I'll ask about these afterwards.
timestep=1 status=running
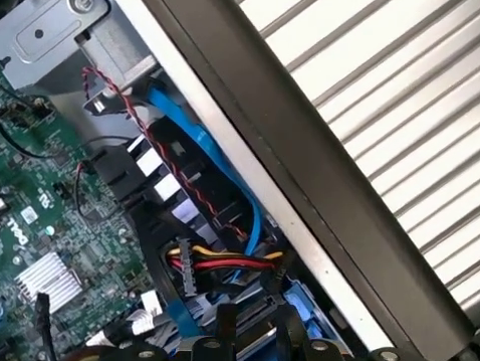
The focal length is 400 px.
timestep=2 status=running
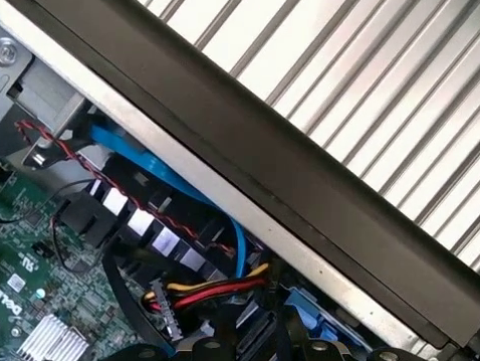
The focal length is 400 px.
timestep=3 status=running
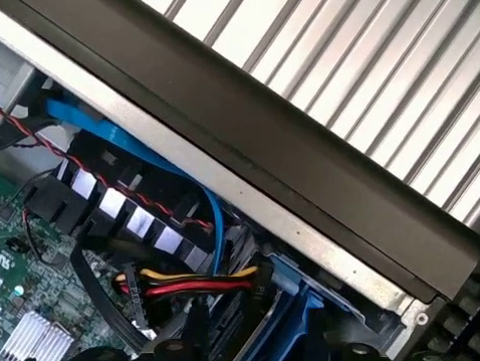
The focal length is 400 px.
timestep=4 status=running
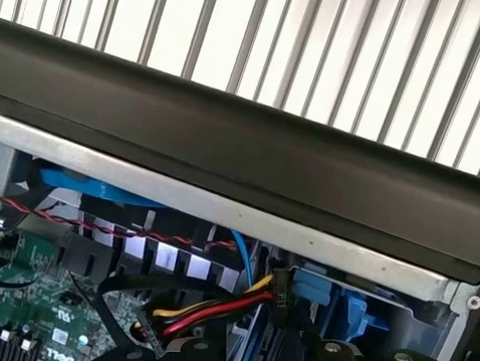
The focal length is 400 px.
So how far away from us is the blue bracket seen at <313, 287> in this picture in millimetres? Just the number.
159
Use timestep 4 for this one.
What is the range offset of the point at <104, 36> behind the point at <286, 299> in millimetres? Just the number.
181
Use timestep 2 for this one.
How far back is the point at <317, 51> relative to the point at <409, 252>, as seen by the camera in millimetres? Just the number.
188
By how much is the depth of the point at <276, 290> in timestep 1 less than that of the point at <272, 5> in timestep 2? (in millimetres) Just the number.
169
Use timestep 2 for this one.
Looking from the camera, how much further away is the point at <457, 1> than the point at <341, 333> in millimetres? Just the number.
155
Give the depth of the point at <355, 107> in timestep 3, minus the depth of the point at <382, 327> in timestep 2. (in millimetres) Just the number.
175
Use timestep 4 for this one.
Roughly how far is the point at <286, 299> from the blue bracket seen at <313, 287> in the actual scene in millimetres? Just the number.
12
